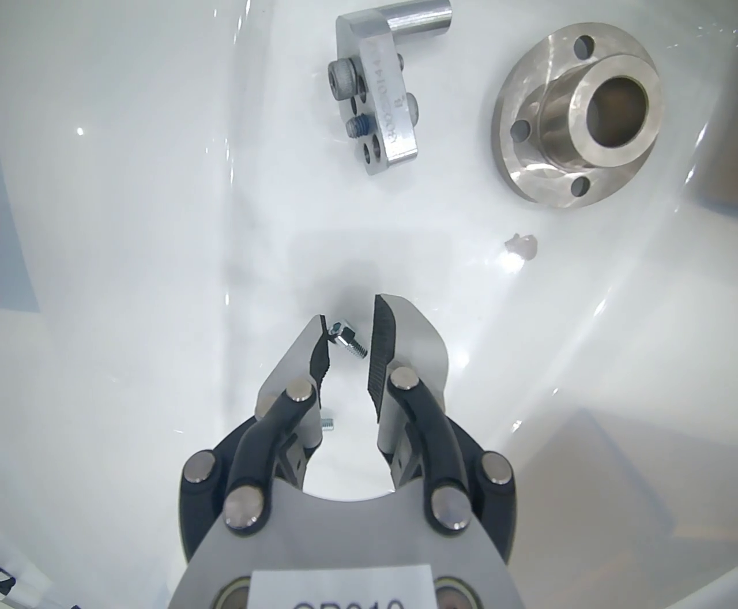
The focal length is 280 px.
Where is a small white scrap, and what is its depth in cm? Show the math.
Location: (523, 245)
Opposite edges: (504, 245), (537, 248)
Size in the image = sqrt((537 - 504)^2 + (248 - 245)^2) = 33 px
Real size ≈ 1.5 cm
Distance = focal length * real size / size in the image = 280 * 1.5 / 33 = 12.7 cm
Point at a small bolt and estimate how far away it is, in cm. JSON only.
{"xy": [349, 342], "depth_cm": 14.5}
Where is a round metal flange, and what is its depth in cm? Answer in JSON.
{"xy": [578, 114], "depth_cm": 8.4}
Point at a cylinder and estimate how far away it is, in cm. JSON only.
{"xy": [379, 98], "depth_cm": 7.7}
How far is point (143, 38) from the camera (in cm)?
9.7
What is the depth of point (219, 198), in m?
0.124
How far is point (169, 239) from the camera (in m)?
0.134
